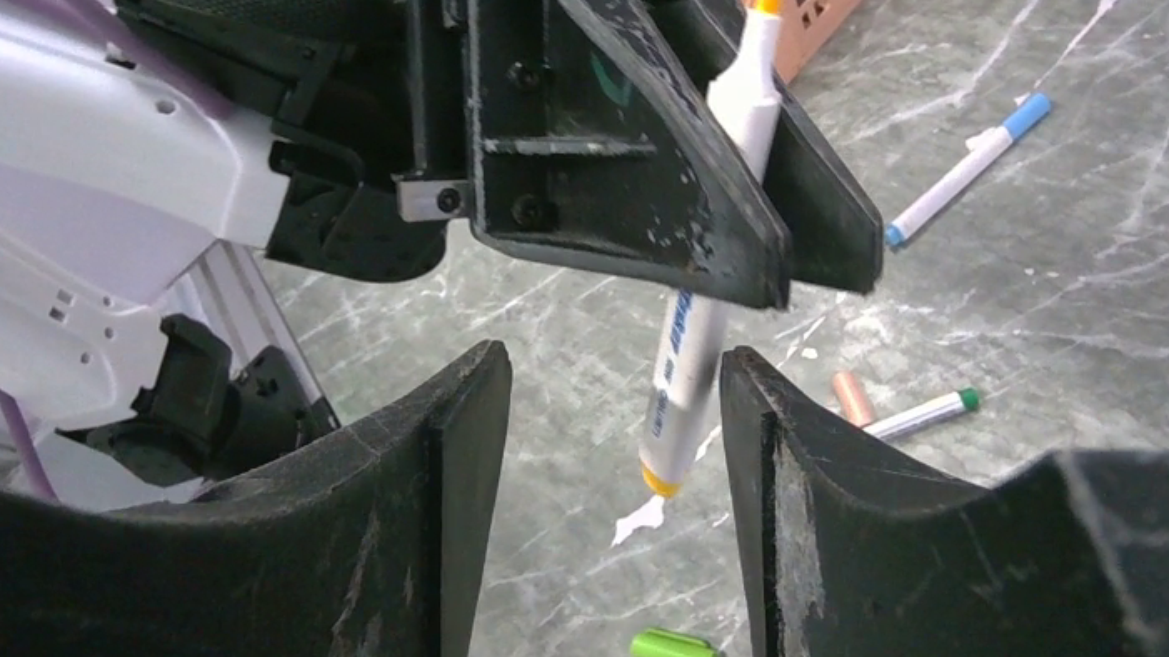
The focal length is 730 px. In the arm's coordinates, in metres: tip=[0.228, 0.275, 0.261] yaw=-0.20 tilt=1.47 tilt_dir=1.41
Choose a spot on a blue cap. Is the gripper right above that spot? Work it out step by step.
Blue cap: pixel (1034, 107)
Spot straight below the gripper: (844, 582)
Error right in the image ≈ 0.148 m
Error up in the image ≈ 0.242 m
Image right, in the arm's axes = (cos(yaw), sin(yaw)) = (cos(-0.20), sin(-0.20)) = (0.980, -0.199)
Image up, in the arm's axes = (-sin(yaw), cos(yaw)) = (0.199, 0.980)
Move = error right × image right + error up × image up = 0.148 × (0.980, -0.199) + 0.242 × (0.199, 0.980) = (0.193, 0.208) m
Goal = tip + move = (0.228, 0.275) + (0.193, 0.208) = (0.421, 0.483) m
Length of the move = √(0.193² + 0.208²) = 0.284 m
Lined up (within 0.02 m)? 0.284 ≥ 0.02, so no
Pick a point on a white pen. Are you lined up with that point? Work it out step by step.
White pen: pixel (746, 99)
Spot straight below the gripper: (844, 582)
Error right in the image ≈ 0.040 m, after correcting for the viewing angle (in raw pixels, the point is left of the landing spot)
Error up in the image ≈ 0.023 m
Image right, in the arm's axes = (cos(yaw), sin(yaw)) = (cos(-0.20), sin(-0.20)) = (0.980, -0.199)
Image up, in the arm's axes = (-sin(yaw), cos(yaw)) = (0.199, 0.980)
Move = error right × image right + error up × image up = 0.040 × (0.980, -0.199) + 0.023 × (0.199, 0.980) = (0.044, 0.015) m
Goal = tip + move = (0.228, 0.275) + (0.044, 0.015) = (0.272, 0.290) m
Length of the move = √(0.044² + 0.015²) = 0.046 m
Lined up (within 0.02 m)? 0.046 ≥ 0.02, so no
